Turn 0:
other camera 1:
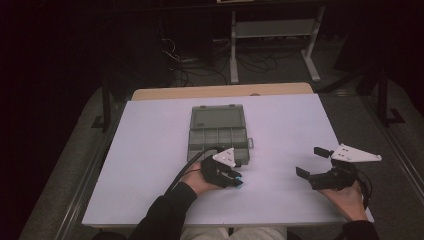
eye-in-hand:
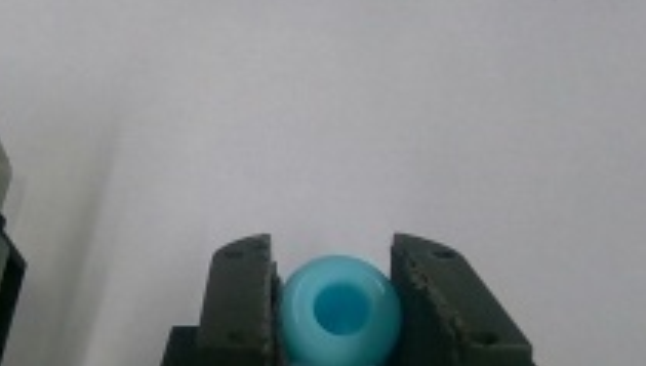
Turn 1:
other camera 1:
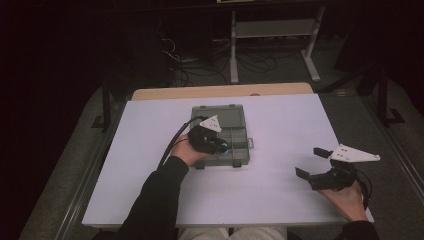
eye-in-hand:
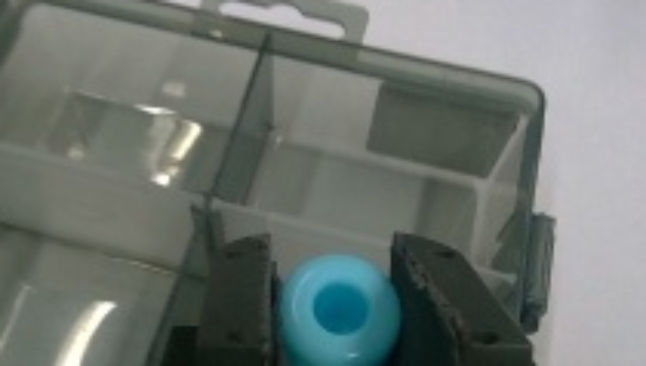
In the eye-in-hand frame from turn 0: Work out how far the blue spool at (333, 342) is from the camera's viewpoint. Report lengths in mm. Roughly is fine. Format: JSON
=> {"result_mm": 79}
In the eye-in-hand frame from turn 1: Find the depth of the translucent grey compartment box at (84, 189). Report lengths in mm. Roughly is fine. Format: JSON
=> {"result_mm": 143}
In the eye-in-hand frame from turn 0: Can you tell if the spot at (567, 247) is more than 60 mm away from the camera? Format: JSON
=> {"result": true}
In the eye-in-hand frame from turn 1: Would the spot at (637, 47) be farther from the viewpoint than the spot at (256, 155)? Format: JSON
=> {"result": true}
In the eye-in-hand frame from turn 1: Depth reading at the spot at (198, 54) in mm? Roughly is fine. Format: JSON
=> {"result_mm": 166}
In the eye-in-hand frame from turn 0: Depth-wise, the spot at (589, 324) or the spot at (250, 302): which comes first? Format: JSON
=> {"result": "spot at (250, 302)"}
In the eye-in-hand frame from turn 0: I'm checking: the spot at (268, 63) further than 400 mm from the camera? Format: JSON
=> {"result": false}
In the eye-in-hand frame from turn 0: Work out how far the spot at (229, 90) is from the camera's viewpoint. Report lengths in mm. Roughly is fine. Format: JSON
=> {"result_mm": 158}
